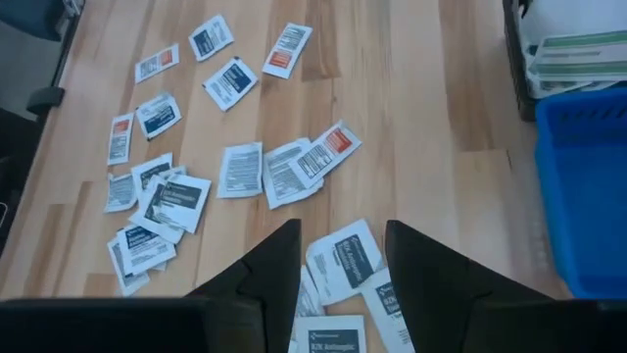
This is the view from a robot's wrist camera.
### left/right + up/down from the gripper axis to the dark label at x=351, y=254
Right by 1.8 centimeters, down by 8.6 centimeters

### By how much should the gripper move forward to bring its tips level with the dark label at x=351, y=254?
Roughly 11.4 centimeters

